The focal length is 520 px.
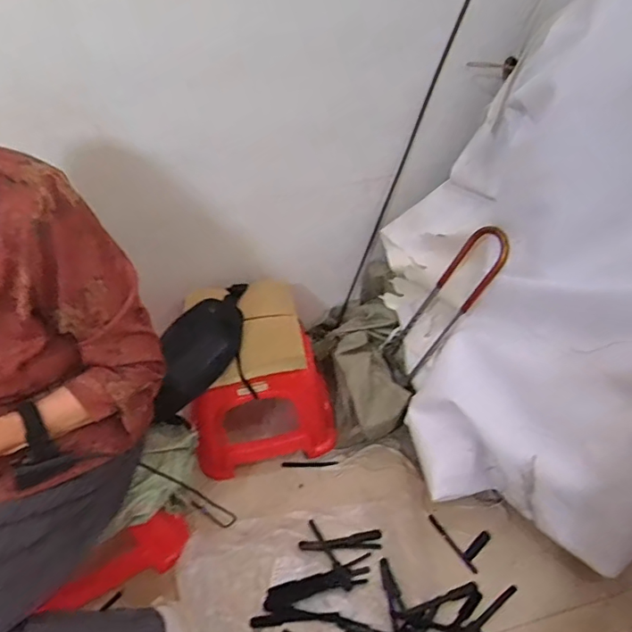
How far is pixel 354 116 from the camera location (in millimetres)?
1108

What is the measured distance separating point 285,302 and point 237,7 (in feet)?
1.94

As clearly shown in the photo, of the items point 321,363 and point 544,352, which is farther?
point 321,363

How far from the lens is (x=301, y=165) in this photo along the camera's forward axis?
3.808 feet

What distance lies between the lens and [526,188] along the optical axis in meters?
1.09

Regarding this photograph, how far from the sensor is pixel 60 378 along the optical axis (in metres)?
0.69

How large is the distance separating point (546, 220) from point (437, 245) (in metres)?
0.25

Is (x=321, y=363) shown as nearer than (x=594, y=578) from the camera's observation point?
No

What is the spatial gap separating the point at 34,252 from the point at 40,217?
42mm

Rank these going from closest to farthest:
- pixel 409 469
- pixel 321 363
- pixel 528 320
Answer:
pixel 528 320 → pixel 409 469 → pixel 321 363

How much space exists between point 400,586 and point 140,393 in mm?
583

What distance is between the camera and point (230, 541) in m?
0.99

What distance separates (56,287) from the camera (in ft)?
2.05

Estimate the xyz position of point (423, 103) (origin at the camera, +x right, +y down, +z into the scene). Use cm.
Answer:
(22.2, -44.1, 107.7)

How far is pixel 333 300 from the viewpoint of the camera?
1347mm

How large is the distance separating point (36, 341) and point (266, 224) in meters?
0.69

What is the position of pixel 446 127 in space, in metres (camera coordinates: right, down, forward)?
(0.279, -0.404, 1.112)

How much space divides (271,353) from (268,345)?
0.02 meters

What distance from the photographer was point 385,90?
1076mm

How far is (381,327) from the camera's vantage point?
123.4 centimetres

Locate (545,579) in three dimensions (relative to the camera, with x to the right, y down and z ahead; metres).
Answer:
(0.413, 0.475, 0.933)

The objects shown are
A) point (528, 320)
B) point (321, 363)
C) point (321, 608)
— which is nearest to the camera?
point (321, 608)

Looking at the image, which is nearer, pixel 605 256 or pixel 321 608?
pixel 321 608
